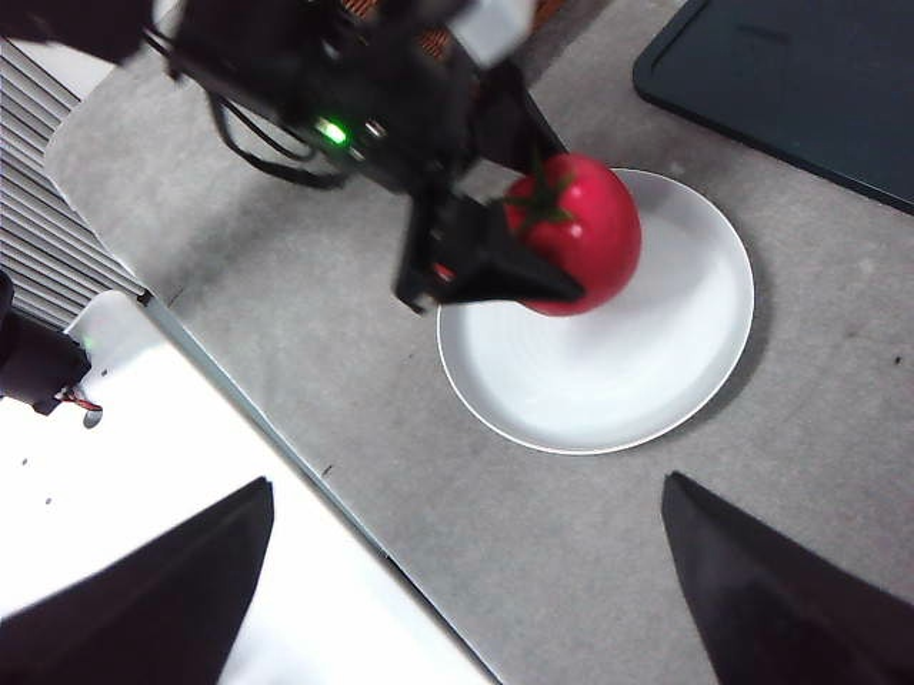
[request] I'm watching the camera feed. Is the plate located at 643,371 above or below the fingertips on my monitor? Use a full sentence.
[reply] The plate located at 643,371 appears above the fingertips in the photo.
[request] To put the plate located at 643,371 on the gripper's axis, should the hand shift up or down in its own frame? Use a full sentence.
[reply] For pointing at the plate located at 643,371, the required vertical shift in the gripper frame is down.
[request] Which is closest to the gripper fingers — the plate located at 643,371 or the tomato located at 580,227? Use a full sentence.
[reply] Of the plate located at 643,371 and the tomato located at 580,227, the one the claw is nearest to is the tomato.
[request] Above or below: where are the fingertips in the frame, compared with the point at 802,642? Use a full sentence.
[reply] The fingertips appear above the point at 802,642 in the frame.
